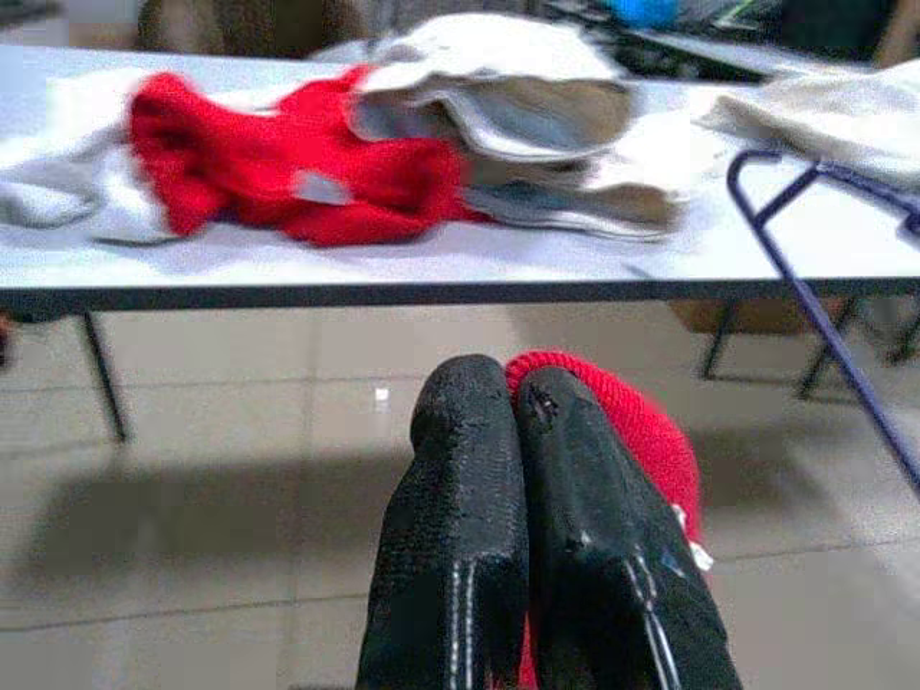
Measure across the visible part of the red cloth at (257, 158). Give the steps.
Actual size ≈ 18.2 cm
Edge pixels: (142, 162), (455, 153)
Size in pixels = √((455 − 142)² + (162 − 153)²) = 313 px
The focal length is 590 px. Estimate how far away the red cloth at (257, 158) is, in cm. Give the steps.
Distance = focal length × actual size ÷ size in pixels = 590 × 18.2 ÷ 313 = 34.3 cm
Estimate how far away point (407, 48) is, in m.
0.375
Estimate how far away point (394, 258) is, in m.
0.346
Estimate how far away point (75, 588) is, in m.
0.890
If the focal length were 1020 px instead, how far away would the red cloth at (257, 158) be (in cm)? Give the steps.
Distance = focal length × actual size ÷ size in pixels = 1020 × 18.2 ÷ 313 = 59.3 cm
